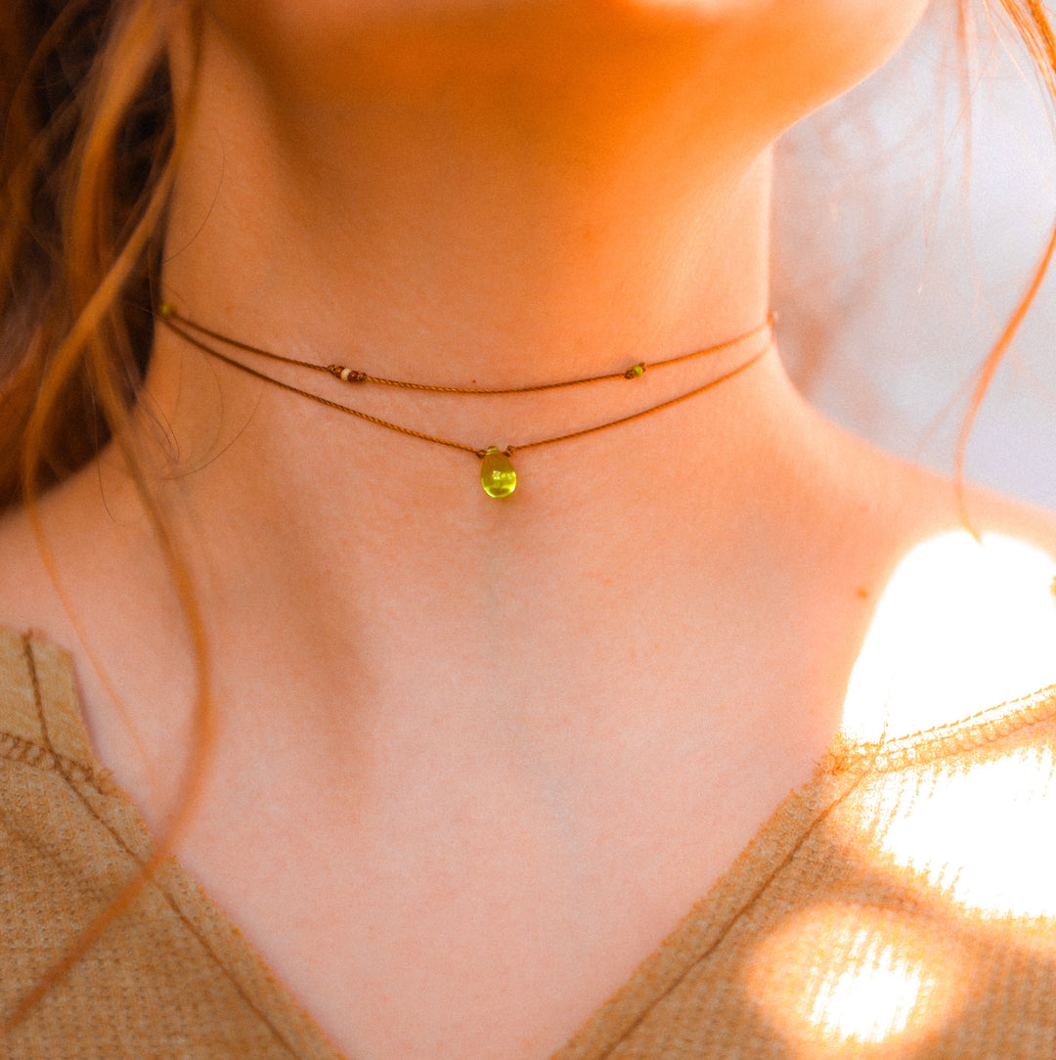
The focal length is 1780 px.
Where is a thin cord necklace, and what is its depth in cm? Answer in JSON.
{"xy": [489, 455], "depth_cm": 31.6}
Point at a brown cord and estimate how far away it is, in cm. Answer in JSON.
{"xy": [402, 382], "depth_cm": 31.7}
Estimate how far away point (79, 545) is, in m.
0.340
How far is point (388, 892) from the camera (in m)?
0.299
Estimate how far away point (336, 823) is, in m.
0.306
